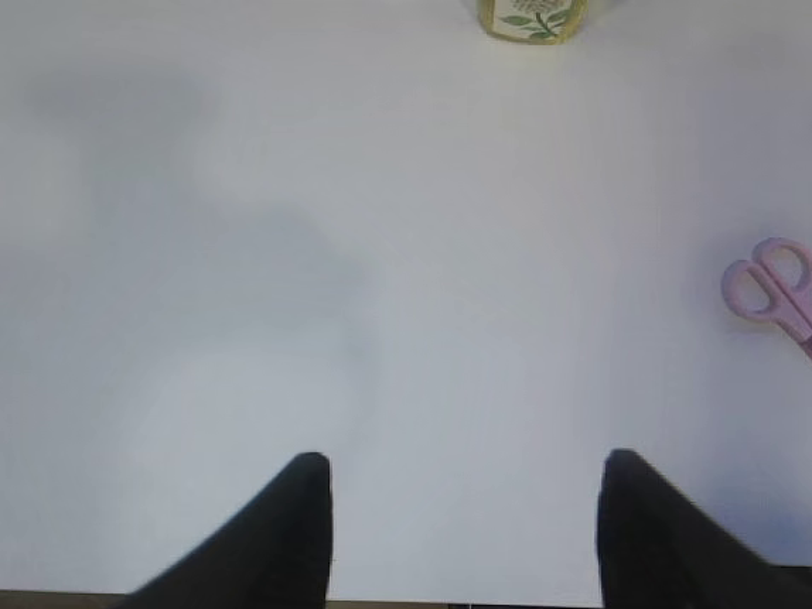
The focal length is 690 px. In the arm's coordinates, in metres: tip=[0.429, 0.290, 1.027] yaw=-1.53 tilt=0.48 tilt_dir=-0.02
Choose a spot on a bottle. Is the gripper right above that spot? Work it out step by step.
Bottle: pixel (539, 21)
Where the gripper would land: (442, 429)
Error right in the picture ≈ 0.050 m
Error up in the picture ≈ 0.220 m
Picture right, in the arm's axes = (cos(yaw), sin(yaw)) = (cos(-1.53), sin(-1.53)) = (0.041, -0.999)
Picture up, in the arm's axes = (-sin(yaw), cos(yaw)) = (0.999, 0.041)
Move = error right × picture right + error up × picture up = 0.050 × (0.041, -0.999) + 0.220 × (0.999, 0.041) = (0.222, -0.041) m
New position = tip + move = (0.429, 0.290) + (0.222, -0.041) = (0.651, 0.249) m
Distance to move = √(0.222² + (-0.041)²) = 0.226 m
Lined up (within 0.02 m)? 0.226 ≥ 0.02, so no
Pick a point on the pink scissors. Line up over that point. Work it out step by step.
Pink scissors: pixel (790, 307)
Where the gripper would land: (442, 429)
Error right in the picture ≈ 0.192 m
Error up in the picture ≈ 0.070 m
Picture right, in the arm's axes = (cos(yaw), sin(yaw)) = (cos(-1.53), sin(-1.53)) = (0.041, -0.999)
Picture up, in the arm's axes = (-sin(yaw), cos(yaw)) = (0.999, 0.041)
Move = error right × picture right + error up × picture up = 0.192 × (0.041, -0.999) + 0.070 × (0.999, 0.041) = (0.078, -0.189) m
New position = tip + move = (0.429, 0.290) + (0.078, -0.189) = (0.507, 0.101) m
Distance to move = √(0.078² + (-0.189)²) = 0.204 m
Lined up before moving (within 0.02 m)? 0.204 ≥ 0.02, so no
